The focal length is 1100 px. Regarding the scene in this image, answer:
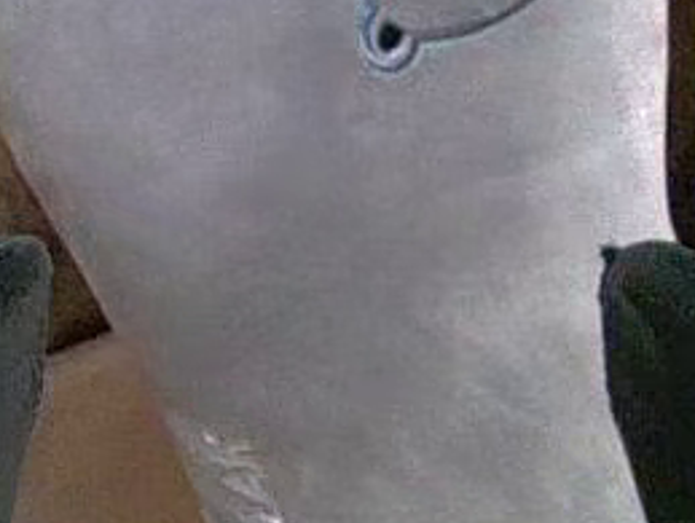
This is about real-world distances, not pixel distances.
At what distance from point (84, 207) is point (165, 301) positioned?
0.043 metres

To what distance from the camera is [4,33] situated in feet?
1.119

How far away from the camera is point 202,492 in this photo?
0.435m

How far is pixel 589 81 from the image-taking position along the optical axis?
0.359 meters

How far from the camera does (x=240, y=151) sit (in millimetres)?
345

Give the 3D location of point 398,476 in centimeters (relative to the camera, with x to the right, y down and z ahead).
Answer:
(1.7, 7.7, 40.3)

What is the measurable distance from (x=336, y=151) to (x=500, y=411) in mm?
112

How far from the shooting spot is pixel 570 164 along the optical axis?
36.5 cm

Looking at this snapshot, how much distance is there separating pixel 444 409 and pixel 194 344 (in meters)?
0.090

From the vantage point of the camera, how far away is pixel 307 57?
33.6 cm

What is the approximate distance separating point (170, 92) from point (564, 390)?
0.171m

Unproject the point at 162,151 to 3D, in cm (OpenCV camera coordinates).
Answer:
(-6.0, -3.5, 34.6)

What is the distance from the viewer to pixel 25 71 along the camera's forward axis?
1.131 feet

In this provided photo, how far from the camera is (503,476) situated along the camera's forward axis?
403mm

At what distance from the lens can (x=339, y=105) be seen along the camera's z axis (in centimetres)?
34.2

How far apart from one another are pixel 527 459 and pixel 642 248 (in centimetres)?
30.5

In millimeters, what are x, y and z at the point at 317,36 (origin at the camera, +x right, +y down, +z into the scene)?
(-10, -70, 334)
